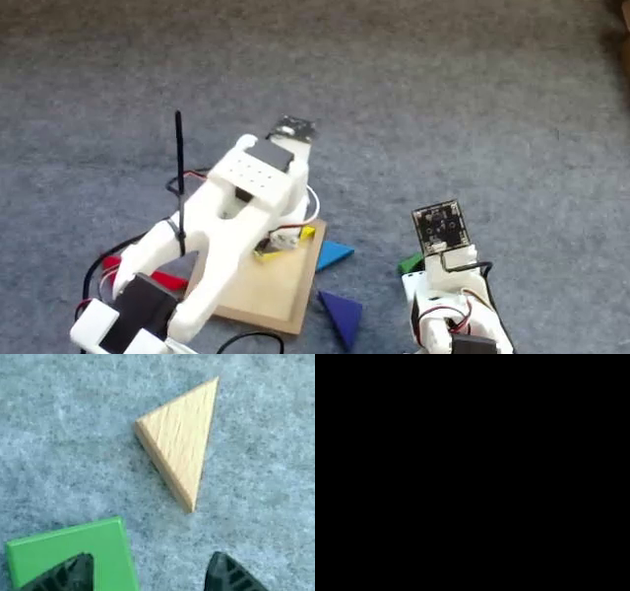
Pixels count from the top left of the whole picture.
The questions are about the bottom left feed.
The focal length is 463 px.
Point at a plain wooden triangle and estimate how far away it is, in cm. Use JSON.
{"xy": [182, 438], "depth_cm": 15.0}
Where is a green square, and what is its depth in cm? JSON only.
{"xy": [114, 589], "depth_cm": 13.7}
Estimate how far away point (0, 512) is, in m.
0.142
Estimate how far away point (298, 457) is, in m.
0.168
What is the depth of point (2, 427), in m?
0.148
